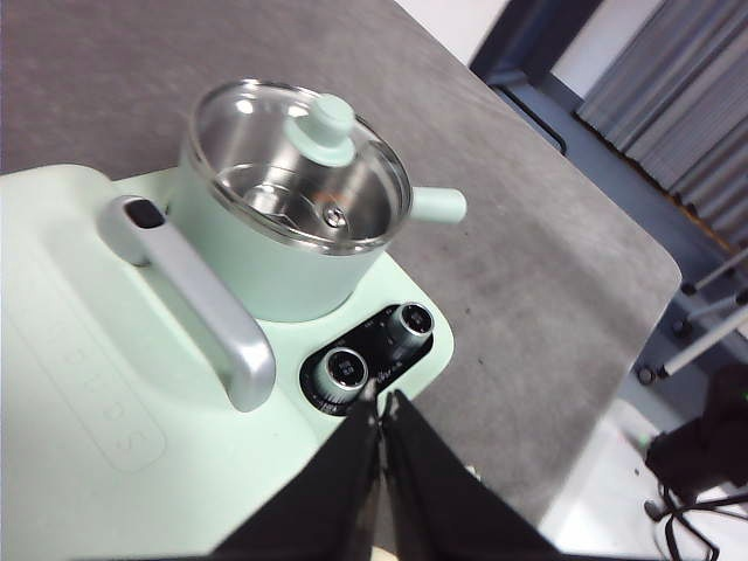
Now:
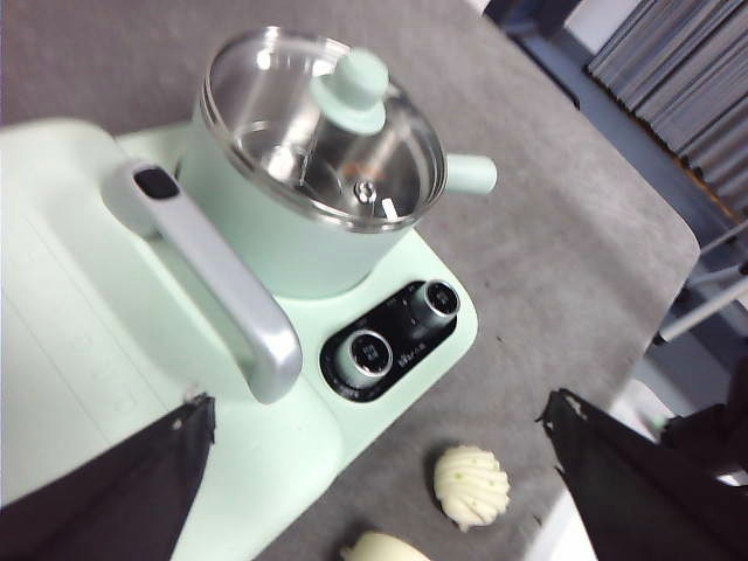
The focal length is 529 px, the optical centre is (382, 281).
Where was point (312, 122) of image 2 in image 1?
[292, 161]
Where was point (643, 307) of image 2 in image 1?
[625, 331]
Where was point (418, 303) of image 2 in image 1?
[395, 324]
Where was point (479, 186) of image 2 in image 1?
[450, 215]
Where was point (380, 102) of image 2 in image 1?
[348, 137]
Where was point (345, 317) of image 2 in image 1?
[324, 338]
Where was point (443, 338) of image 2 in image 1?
[420, 356]
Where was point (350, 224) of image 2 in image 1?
[324, 248]
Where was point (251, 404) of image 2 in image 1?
[231, 413]
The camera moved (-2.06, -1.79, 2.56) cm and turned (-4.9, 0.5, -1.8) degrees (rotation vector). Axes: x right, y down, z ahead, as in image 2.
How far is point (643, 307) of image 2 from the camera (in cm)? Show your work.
Same point in image 1: (625, 331)
Lens distortion: small
Corrected for the turn = (625, 331) rotated by (4.9, -0.5, 1.8) degrees = (617, 293)
Shift in x = 617 − 643 = -26 px
Pixels from centre = 617 − 382 = 235 px
Depth = (focal length × move right − pixels from centre × move ahead) ÷ shift = (529 × (-2.06) − 235 × 2.56) ÷ (-26) = (-1089.74 − 601.6) ÷ (-26) = -1691.34 ÷ (-26) = 65.1 cm
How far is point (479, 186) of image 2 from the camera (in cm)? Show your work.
Same point in image 1: (450, 215)
Lens distortion: small
Corrected for the turn = (450, 215) rotated by (4.9, -0.5, 1.8) degrees = (449, 171)
Shift in x = 449 − 479 = -30 px
Pixels from centre = 449 − 382 = 67 px
Depth = (focal length × move right − pixels from centre × move ahead) ÷ shift = (529 × (-2.06) − 67 × 2.56) ÷ (-30) = (-1089.74 − 171.52) ÷ (-30) = -1261.26 ÷ (-30) = 42.0 cm
